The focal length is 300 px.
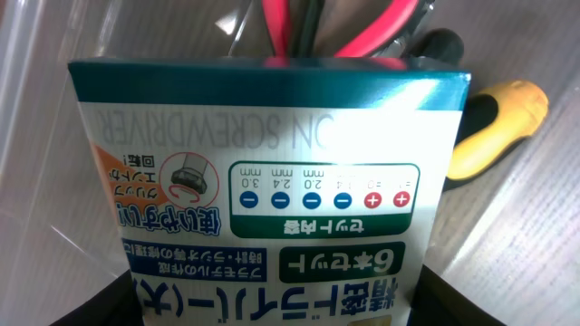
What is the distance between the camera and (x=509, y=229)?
0.148 m

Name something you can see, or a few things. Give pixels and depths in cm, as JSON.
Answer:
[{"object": "yellow handle", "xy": [498, 122], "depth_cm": 11.9}, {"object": "red handles", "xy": [381, 23], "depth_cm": 12.6}]

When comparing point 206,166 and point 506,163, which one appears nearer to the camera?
point 206,166

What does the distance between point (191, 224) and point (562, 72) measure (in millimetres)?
170

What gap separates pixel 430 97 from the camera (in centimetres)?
5.5

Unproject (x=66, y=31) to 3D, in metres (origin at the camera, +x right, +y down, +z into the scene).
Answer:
(-0.145, -0.085, 0.187)

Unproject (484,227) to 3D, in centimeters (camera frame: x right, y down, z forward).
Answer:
(9.9, 3.3, 15.0)

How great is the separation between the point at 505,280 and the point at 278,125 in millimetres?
164

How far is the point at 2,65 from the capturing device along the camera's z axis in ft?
0.664

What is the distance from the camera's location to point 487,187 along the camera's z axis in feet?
0.482

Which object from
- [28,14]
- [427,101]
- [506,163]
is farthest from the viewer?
[28,14]

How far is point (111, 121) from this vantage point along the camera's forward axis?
5.6 cm

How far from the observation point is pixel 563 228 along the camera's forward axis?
142 mm

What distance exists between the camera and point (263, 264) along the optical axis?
0.209 ft

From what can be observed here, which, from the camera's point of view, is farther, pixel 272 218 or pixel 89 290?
pixel 89 290

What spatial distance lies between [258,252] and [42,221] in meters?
0.235

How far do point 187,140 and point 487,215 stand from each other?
6.09 inches

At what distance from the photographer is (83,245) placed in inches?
8.27
